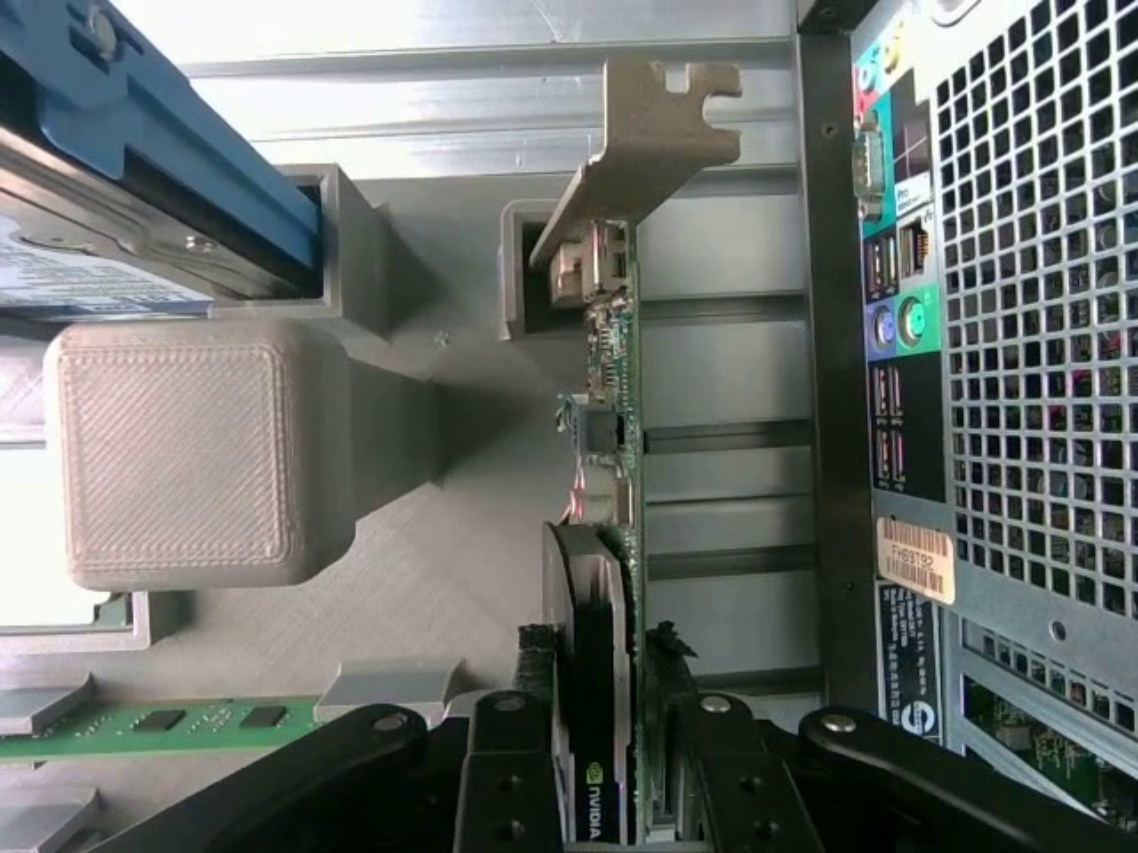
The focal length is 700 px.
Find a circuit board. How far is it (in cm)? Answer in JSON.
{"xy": [96, 729], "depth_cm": 19.4}
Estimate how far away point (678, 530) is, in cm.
22.0
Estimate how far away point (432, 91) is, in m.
0.214
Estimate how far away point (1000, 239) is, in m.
0.142
